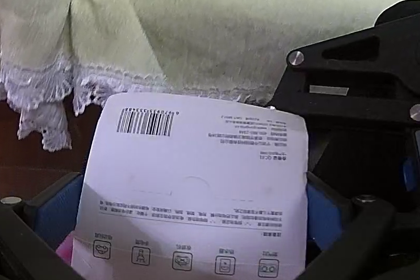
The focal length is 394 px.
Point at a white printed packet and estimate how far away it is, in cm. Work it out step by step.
Location: (197, 182)
Edge pixels: (80, 195), (307, 195)
Apparent span = 307 − 80 = 227 px
True span ≈ 7.7 cm
Distance = focal length × true span / apparent span = 394 × 7.7 / 227 = 13.4 cm
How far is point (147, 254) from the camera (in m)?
0.118
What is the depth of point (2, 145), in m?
0.706
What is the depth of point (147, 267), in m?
0.117
